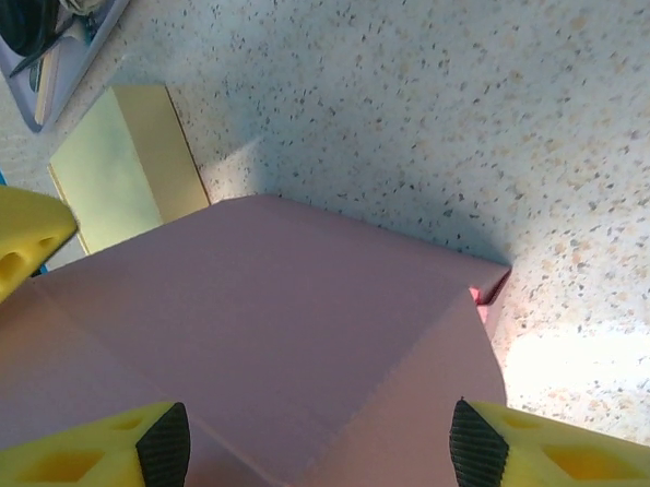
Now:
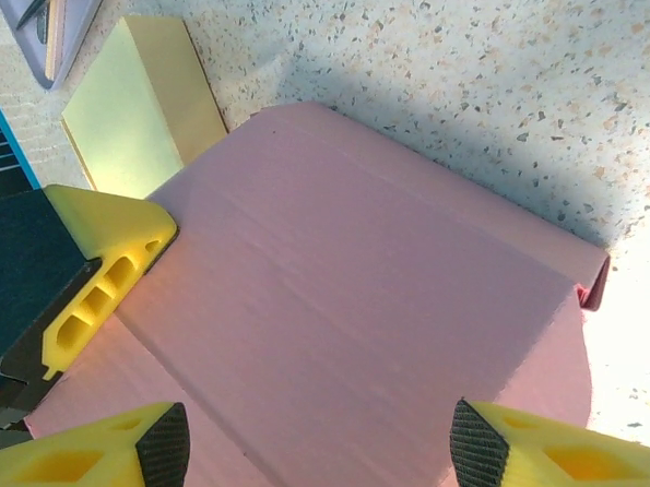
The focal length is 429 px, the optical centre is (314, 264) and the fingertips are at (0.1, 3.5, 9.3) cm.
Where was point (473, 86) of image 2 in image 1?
[408, 168]
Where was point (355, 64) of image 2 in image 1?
[313, 141]
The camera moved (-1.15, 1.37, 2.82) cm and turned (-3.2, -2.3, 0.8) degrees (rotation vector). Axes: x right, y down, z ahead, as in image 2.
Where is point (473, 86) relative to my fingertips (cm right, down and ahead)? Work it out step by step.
Same point in image 1: (408, 168)
Lens distortion: small
Without the rotation = (408, 168) rotated by (3.2, 2.3, -0.8) degrees = (426, 140)
Parallax in y = 140 - 86 = 54 px
Pixels from centre = 140 - 264 = -124 px
Depth = (focal length * move down - pixels from centre * move ahead) / parallax = (429 * 1.37 - (-124) * 2.82) / 54 = (587.73 - (-349.68)) / 54 = 937.41 / 54 = 17.4 cm
Right of the camera = (x - centre x) * depth / focal length = (473 - 314) * 17.4 / 429 = 6.4 cm
Down from the camera = (y - centre y) * depth / focal length = (86 - 264) * 17.4 / 429 = -7.2 cm
From the fingertips = (right, down, depth) - fingertips = (6.4, -7.2, 17.4) - (0.1, 3.5, 9.3) = (6.3, -10.7, 8.1) cm
Between the fingers? no
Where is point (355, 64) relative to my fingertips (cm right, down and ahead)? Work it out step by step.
Same point in image 1: (313, 141)
Lens distortion: small
Without the rotation = (313, 141) rotated by (3.2, 2.3, -0.8) degrees = (328, 114)
Parallax in y = 114 - 64 = 50 px
Pixels from centre = 114 - 264 = -150 px
Depth = (focal length * move down - pixels from centre * move ahead) / parallax = (429 * 1.37 - (-150) * 2.82) / 50 = (587.73 - (-423)) / 50 = 1010.73 / 50 = 20.2 cm
Right of the camera = (x - centre x) * depth / focal length = (355 - 314) * 20.2 / 429 = 1.9 cm
Down from the camera = (y - centre y) * depth / focal length = (64 - 264) * 20.2 / 429 = -9.4 cm
From the fingertips = (right, down, depth) - fingertips = (1.9, -9.4, 20.2) - (0.1, 3.5, 9.3) = (1.8, -12.9, 10.9) cm
Between the fingers? no
